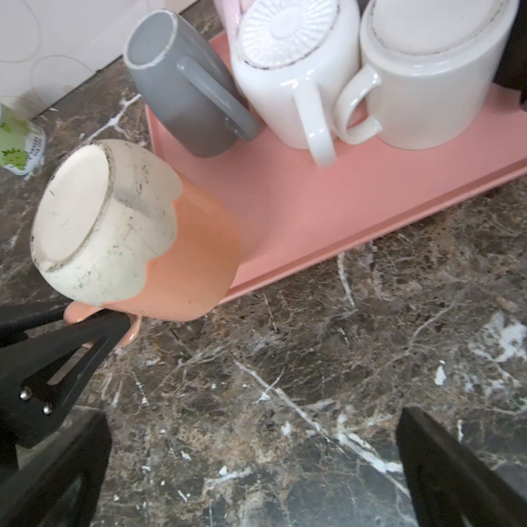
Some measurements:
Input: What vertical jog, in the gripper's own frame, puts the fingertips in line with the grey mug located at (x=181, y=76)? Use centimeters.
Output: 8.9 cm up
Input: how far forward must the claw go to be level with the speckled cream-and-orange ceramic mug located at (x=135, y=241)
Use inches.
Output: 2.9 in
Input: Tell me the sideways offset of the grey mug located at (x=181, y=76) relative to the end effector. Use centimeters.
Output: 5.3 cm left
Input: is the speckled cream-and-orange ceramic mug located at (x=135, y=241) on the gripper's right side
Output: No
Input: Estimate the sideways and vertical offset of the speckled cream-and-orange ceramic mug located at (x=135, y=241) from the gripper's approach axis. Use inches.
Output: 2.2 in left; 0.9 in up
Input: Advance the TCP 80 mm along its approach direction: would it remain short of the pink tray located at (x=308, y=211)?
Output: Yes
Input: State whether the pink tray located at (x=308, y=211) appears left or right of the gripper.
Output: Right
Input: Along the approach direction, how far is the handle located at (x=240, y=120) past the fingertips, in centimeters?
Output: 22.0 cm
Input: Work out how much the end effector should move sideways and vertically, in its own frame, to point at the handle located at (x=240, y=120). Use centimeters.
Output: 0.8 cm left; 5.8 cm up
